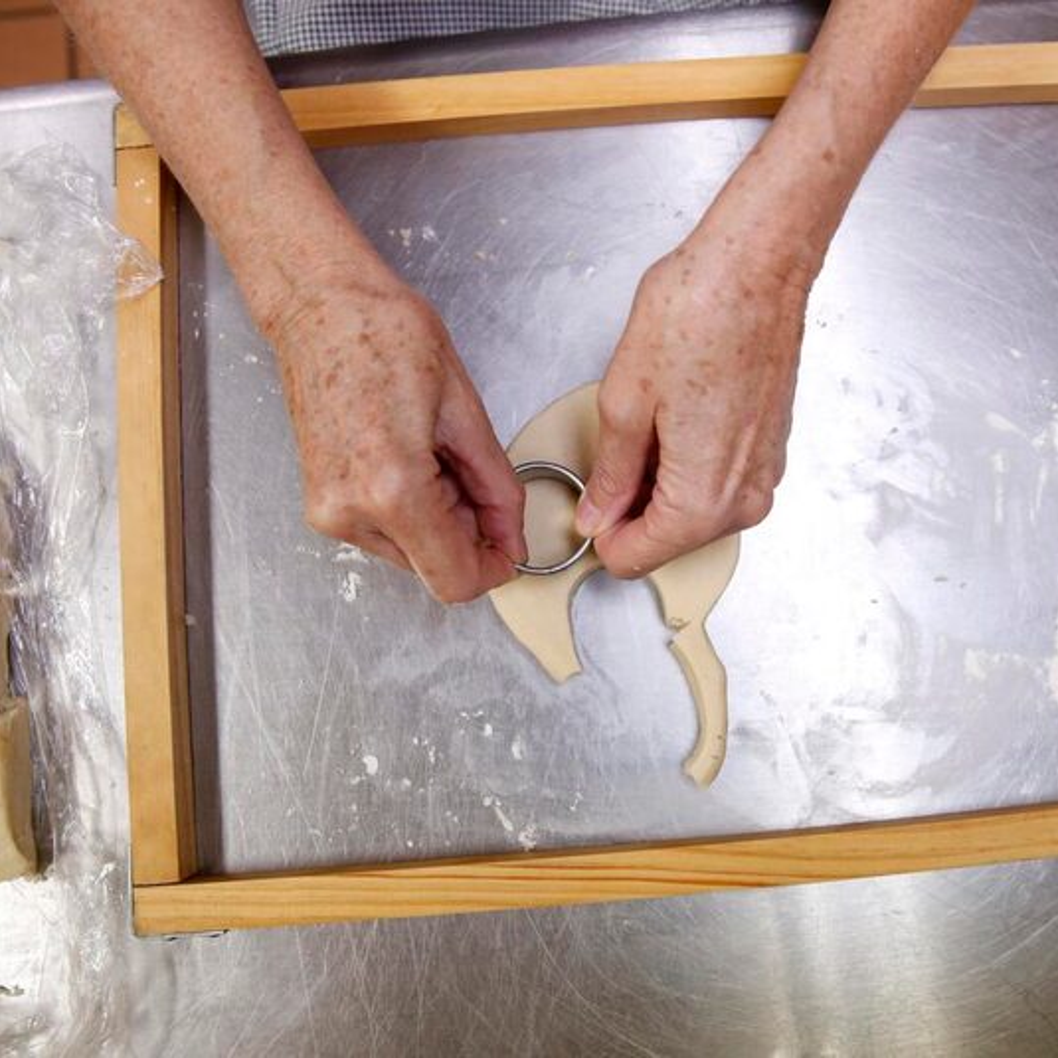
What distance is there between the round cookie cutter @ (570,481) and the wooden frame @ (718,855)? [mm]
172 mm.
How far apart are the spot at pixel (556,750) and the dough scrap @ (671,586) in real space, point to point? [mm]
93 mm.
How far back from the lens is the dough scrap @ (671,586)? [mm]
571 mm.
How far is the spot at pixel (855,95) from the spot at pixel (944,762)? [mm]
295 mm.
